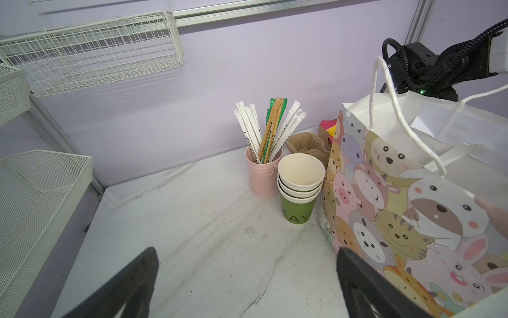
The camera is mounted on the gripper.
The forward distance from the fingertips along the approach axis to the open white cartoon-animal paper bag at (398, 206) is 79 mm.
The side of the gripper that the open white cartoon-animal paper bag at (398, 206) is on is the right.
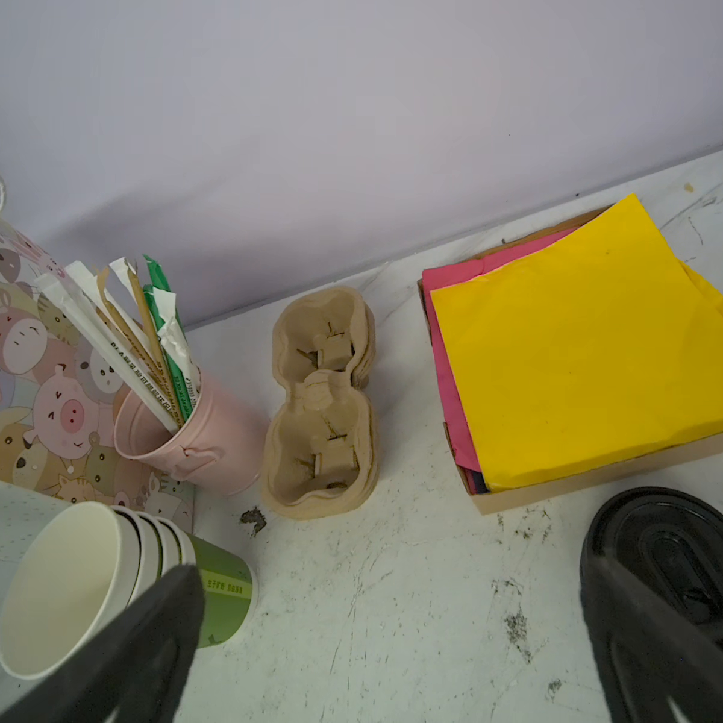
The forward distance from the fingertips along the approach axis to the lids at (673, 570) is 93 mm.
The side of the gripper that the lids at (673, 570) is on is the right.
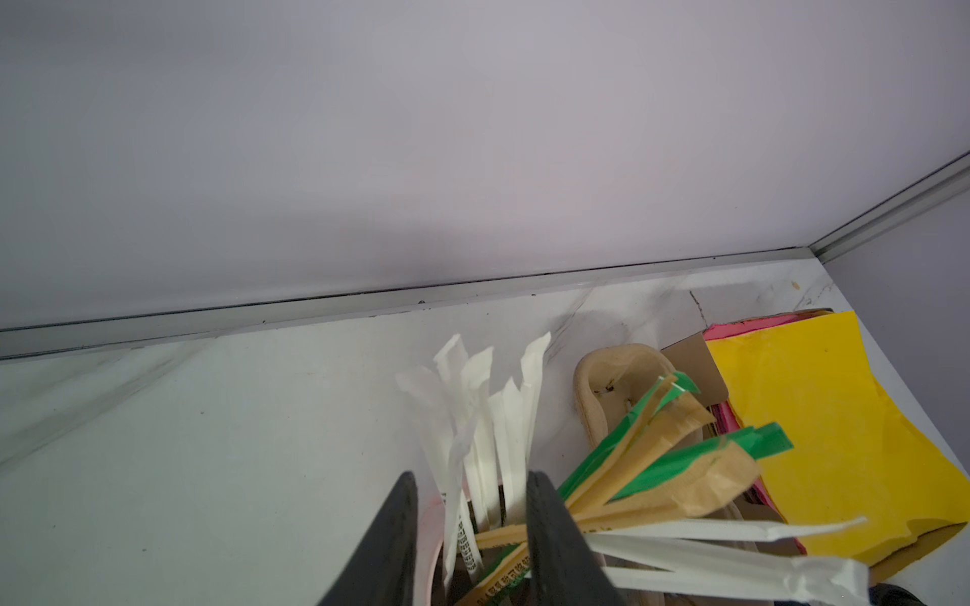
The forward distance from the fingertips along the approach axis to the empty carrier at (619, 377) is 196 mm.
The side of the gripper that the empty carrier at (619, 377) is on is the right.
